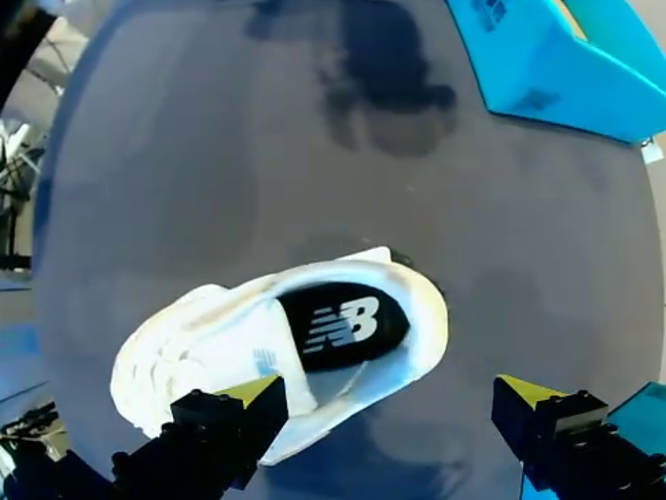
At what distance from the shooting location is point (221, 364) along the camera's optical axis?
5.72 inches

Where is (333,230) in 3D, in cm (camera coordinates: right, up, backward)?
(0.0, 1.7, -24.1)

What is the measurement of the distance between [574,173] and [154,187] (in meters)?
0.461

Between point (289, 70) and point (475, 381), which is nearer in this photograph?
point (475, 381)

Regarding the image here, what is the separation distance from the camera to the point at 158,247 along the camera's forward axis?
0.243m

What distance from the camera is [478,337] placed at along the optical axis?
229 millimetres

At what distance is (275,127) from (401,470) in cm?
35.1

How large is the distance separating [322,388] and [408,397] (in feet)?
0.350

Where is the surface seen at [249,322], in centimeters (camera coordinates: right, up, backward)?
(-4.6, -3.7, -14.6)

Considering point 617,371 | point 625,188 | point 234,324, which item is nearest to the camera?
point 234,324

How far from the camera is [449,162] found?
24.5 centimetres

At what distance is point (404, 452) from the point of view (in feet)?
0.720

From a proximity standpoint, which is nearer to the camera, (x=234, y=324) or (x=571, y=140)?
(x=234, y=324)

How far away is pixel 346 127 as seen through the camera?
25.0cm

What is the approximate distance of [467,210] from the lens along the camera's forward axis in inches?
9.47

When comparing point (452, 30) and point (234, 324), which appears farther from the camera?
point (452, 30)

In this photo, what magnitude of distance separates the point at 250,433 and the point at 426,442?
0.223 meters

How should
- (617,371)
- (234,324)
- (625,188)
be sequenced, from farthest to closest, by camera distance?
(625,188) → (617,371) → (234,324)

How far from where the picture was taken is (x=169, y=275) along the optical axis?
9.47 inches

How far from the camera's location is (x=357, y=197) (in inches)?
9.58

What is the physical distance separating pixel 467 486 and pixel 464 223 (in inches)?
11.33

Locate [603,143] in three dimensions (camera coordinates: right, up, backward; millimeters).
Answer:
(358, 164, -247)

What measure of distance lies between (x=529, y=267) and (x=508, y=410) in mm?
210
